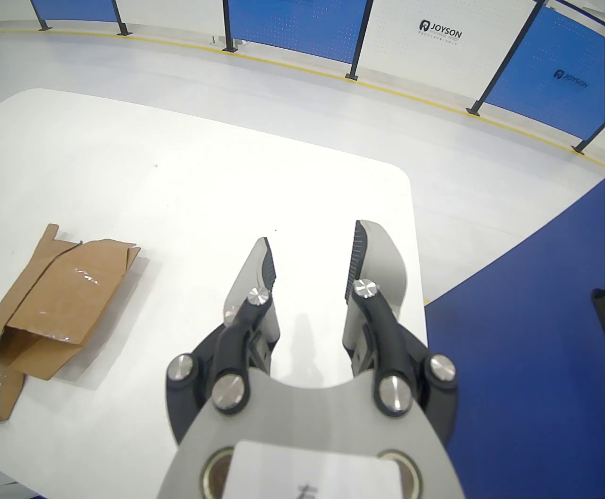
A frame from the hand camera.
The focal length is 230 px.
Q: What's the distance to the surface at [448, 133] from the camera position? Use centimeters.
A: About 223.1 cm.
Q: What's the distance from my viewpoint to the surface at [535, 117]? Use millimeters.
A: About 2421 mm.
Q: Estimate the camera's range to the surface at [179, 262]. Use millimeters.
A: About 296 mm.
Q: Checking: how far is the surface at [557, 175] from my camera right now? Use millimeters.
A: About 2139 mm.
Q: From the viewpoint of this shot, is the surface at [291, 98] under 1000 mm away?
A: No.
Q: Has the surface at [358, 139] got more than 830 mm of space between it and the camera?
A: Yes.
